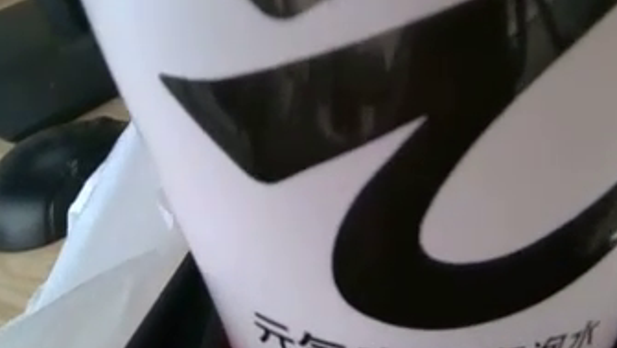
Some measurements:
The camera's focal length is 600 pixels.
Is the bottle at (457, 179) nearer than 3 cm to the camera or not? (yes/no)
no

Is the point at (409, 227) nearer than 10 cm to the camera or not? (yes/no)
yes

Is the point at (288, 249) nearer than 10 cm to the camera or not? (yes/no)
yes

Is the point at (605, 282) nearer than 20 cm to the camera or not? (yes/no)
yes

Is the point at (223, 262) nearer than 5.1 cm to the camera or not? (yes/no)
no

Is the point at (244, 216) nearer than 3 cm to the camera or not? (yes/no)
no

How far into the scene is the point at (325, 243), counting from the camera in centimetres?
5.9 cm

